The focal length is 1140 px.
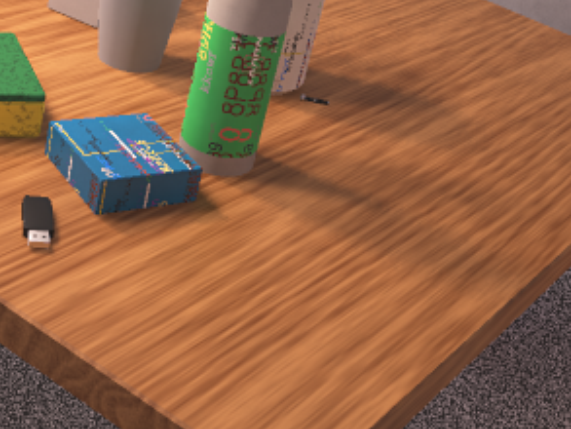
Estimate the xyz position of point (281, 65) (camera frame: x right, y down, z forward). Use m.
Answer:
(-0.003, -0.123, 0.929)

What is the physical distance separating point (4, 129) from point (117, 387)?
258 millimetres

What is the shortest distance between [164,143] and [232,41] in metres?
0.084

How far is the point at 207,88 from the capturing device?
0.781 meters

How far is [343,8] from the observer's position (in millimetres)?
1177

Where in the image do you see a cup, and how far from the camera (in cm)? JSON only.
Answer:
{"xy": [139, 4], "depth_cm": 88.6}

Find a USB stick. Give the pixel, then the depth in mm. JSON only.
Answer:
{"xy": [38, 221], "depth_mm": 694}

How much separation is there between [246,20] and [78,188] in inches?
6.14

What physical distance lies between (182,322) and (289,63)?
34.2cm

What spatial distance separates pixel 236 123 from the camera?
78.9 centimetres

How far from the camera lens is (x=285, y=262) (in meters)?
0.732

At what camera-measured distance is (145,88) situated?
2.966 feet

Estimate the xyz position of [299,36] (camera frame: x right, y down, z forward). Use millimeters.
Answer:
(11, -146, 922)

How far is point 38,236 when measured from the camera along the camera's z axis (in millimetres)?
682

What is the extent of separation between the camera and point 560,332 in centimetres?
241.6

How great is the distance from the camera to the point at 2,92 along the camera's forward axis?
76.8cm
